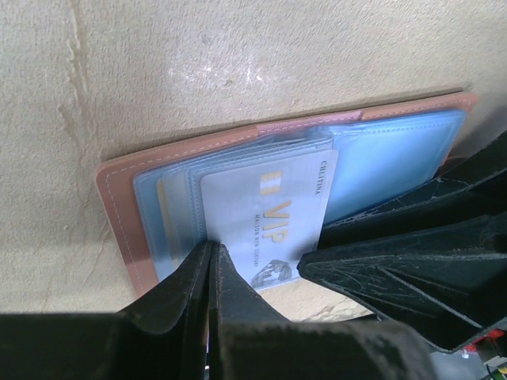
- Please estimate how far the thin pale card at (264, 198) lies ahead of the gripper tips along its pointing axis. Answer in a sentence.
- In the pointing direction, the distance still to close between the jaws and the thin pale card at (264, 198) is 0.010 m.
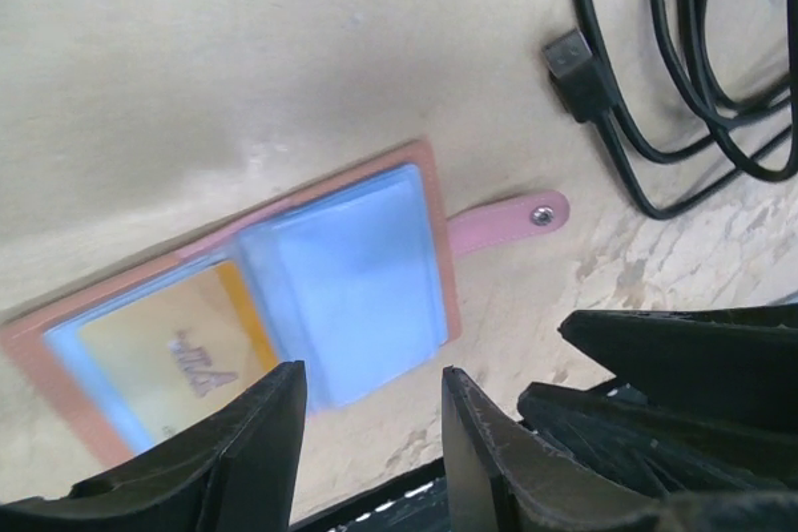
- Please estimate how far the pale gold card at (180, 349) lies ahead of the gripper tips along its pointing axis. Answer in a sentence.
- In the pointing direction, the distance still to close between the jaws and the pale gold card at (180, 349) is 0.039 m.
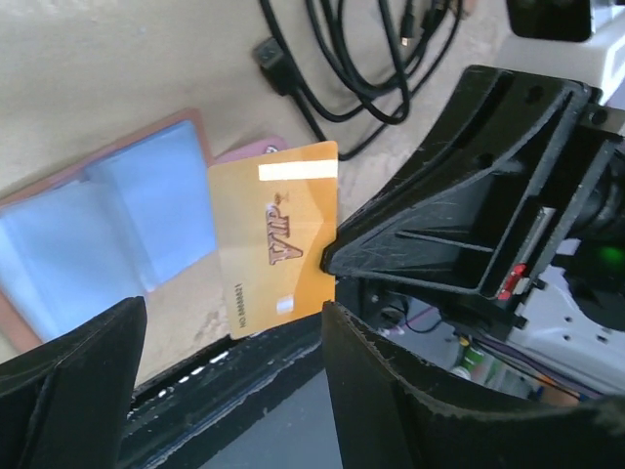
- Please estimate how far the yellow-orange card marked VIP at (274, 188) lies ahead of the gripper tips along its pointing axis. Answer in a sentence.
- In the pointing direction, the distance still to close between the jaws and the yellow-orange card marked VIP at (274, 188) is 0.043 m.
